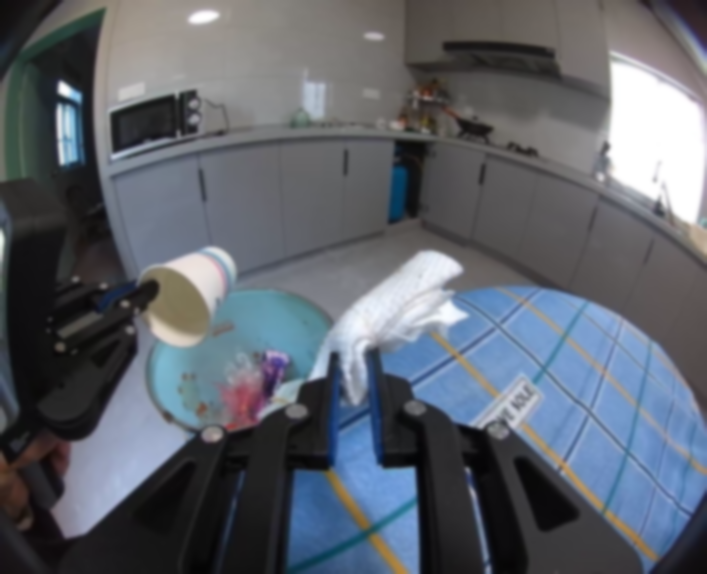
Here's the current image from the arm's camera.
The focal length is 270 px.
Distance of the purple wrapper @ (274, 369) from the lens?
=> 38.9 cm.
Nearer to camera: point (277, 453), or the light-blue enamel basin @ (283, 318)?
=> Point (277, 453).
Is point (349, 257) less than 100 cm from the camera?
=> Nope.
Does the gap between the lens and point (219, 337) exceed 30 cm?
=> Yep.
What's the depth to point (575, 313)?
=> 30.2 cm.
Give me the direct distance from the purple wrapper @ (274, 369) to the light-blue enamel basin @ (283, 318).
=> 8.2 cm.
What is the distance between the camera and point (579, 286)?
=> 127.7 cm.
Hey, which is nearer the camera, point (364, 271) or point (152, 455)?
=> Point (152, 455).
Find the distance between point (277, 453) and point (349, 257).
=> 167.2 cm.
